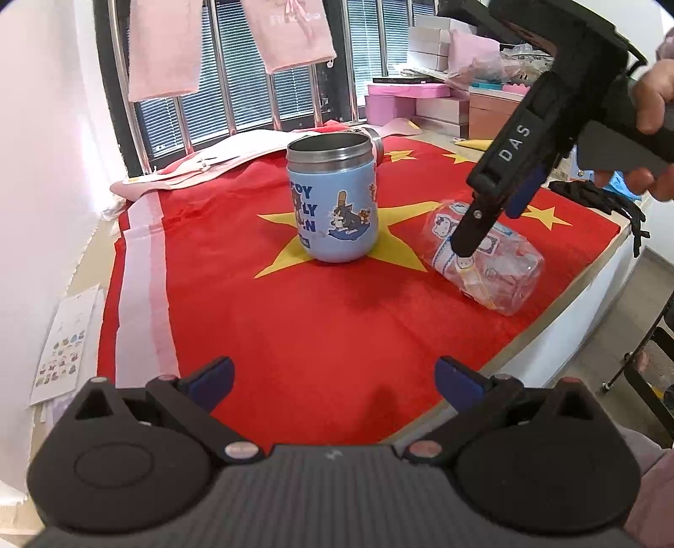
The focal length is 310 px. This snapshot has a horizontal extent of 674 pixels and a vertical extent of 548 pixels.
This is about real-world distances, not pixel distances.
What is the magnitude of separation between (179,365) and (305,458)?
0.675ft

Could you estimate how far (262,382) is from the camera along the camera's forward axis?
20.7 centimetres

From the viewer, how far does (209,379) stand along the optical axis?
0.113m

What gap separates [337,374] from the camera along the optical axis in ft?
0.679

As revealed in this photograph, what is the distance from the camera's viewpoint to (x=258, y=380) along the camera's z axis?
0.208 meters

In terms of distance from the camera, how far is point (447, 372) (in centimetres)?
12.0

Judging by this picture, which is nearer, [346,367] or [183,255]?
[346,367]

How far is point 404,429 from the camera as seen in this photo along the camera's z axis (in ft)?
0.554

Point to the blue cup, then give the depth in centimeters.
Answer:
(333, 198), 25.6 centimeters

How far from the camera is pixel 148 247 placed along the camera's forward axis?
39.3cm

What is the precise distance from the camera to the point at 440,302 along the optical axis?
0.247 m

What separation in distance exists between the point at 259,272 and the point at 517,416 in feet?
0.888

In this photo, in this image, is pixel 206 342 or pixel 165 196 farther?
pixel 165 196

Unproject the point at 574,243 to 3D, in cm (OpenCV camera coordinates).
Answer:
(28.4, -4.2, 29.3)

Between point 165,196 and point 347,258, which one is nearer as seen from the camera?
point 347,258

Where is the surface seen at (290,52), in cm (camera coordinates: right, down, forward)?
(-11.5, -57.1, 63.2)

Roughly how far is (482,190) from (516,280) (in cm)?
9.4

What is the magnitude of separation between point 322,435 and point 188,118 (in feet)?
2.869
